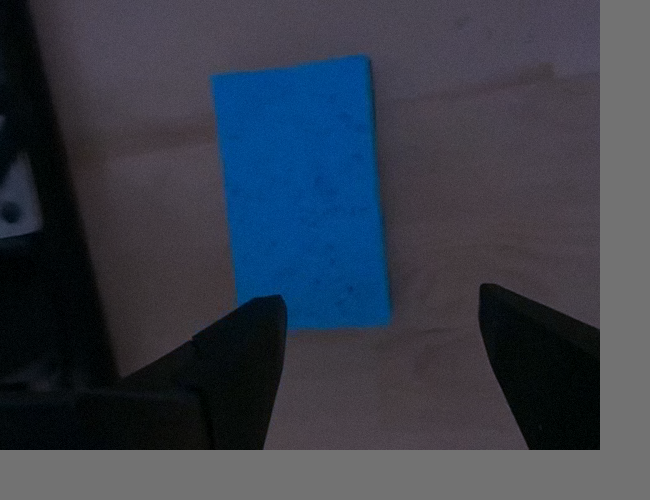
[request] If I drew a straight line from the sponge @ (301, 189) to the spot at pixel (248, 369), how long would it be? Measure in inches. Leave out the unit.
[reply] 3.5
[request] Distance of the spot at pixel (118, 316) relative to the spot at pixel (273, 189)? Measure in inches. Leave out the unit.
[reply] 4.4
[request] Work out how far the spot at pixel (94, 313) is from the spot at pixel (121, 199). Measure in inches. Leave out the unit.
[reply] 2.2
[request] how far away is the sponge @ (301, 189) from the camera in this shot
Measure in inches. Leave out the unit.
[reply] 6.2
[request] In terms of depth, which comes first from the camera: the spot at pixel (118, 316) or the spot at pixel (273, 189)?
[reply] spot at pixel (273, 189)
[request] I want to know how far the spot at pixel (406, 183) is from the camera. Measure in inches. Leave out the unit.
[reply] 6.3
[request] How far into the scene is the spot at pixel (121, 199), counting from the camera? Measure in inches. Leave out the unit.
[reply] 7.8
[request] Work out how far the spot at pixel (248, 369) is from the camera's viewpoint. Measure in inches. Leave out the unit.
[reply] 3.1
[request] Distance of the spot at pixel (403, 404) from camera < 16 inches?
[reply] Yes.
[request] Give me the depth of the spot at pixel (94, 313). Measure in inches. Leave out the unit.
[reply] 8.0
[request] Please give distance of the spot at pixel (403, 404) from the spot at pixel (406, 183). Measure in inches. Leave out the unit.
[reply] 3.9
